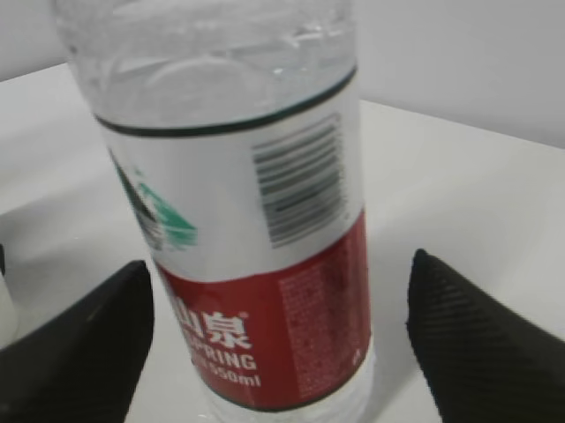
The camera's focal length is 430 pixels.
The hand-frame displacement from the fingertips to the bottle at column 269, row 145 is 2mm left, 47mm up and 18mm back.
